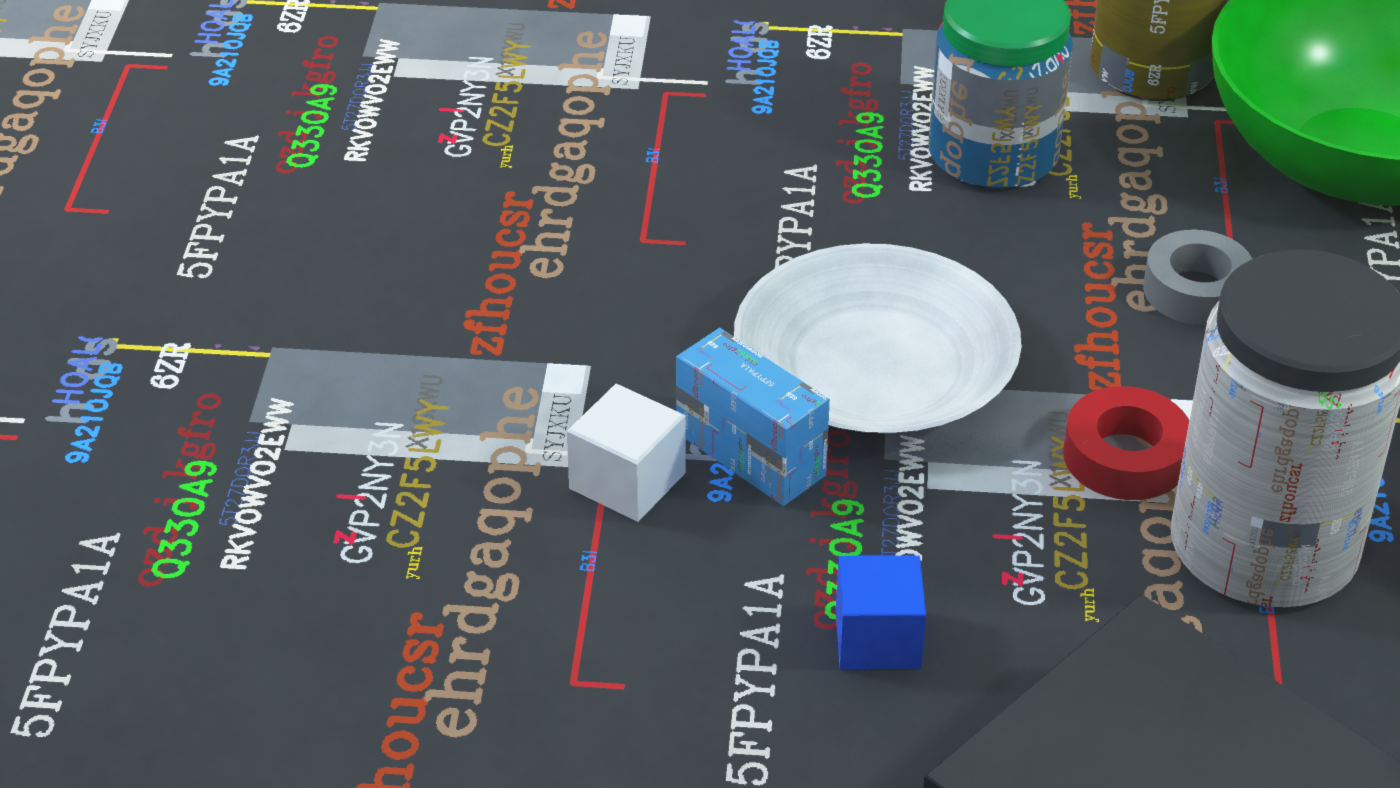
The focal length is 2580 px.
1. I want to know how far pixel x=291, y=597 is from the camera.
3.9 feet
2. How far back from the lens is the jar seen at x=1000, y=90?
4.5 feet
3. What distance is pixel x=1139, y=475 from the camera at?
4.0 feet
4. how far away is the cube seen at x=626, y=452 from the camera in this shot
3.9 feet
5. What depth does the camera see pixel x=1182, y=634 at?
3.6 feet
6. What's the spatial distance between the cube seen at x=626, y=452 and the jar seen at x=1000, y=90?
1.0 feet
